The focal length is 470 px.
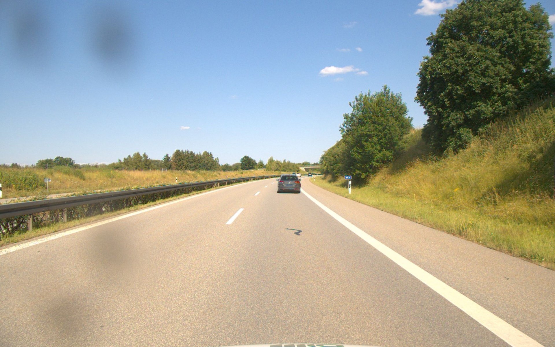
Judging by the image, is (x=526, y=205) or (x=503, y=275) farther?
(x=526, y=205)

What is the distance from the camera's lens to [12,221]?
11830 mm

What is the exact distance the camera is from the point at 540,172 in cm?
1732

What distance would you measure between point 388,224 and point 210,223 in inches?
208

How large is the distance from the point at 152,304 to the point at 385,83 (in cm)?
4484

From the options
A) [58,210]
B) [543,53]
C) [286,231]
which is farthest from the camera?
[543,53]

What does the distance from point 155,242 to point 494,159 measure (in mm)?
18987

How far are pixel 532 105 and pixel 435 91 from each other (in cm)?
685

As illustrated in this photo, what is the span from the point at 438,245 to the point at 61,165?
5845 cm

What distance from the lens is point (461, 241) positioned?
10558 mm

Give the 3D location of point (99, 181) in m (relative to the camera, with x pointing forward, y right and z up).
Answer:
(60.87, -23.81, -1.29)

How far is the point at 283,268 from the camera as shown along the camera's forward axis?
7.43 metres

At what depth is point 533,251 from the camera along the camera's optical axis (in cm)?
886

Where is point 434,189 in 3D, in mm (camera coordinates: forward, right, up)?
(25851, 8461, -985)

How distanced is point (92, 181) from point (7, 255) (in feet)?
177

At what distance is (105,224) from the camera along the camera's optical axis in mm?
13224

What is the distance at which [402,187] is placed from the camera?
31.5 m

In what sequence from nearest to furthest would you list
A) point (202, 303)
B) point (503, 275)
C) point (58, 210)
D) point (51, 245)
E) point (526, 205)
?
point (202, 303) < point (503, 275) < point (51, 245) < point (58, 210) < point (526, 205)

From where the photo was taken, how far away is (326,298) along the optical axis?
18.7 feet

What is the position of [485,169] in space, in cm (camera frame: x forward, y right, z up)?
(2181, 951, 5)

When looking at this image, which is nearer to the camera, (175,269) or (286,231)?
(175,269)

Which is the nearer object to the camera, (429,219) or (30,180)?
(429,219)

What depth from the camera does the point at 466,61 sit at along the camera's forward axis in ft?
94.5
